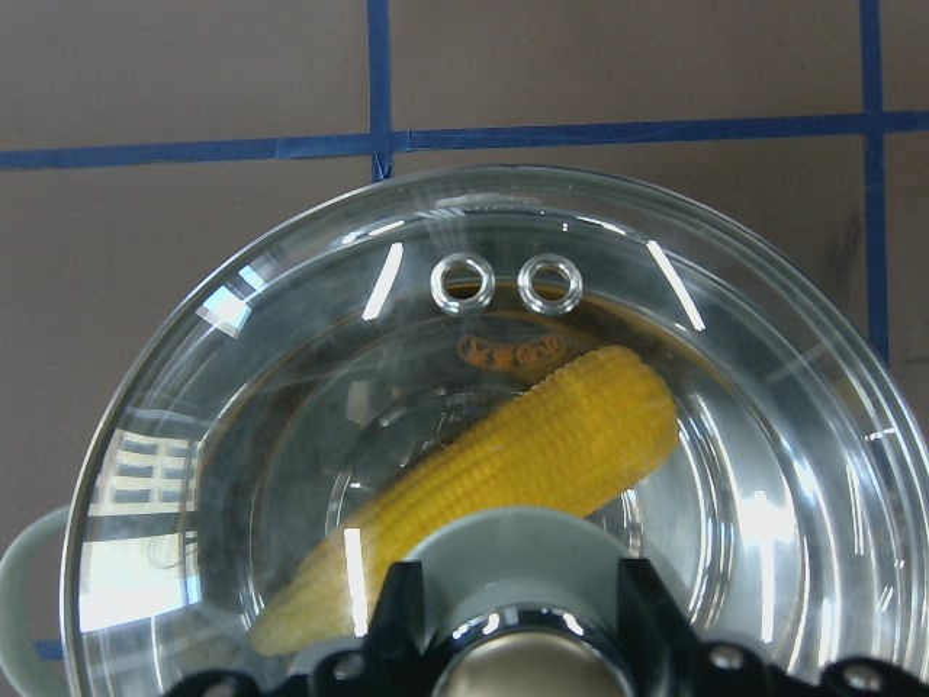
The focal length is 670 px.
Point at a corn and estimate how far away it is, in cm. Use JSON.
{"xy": [595, 427], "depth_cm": 23.5}
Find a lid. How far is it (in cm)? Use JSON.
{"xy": [353, 344], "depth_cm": 21.2}
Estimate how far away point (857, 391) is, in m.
0.180
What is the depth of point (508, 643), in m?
0.125
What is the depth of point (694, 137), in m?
0.326
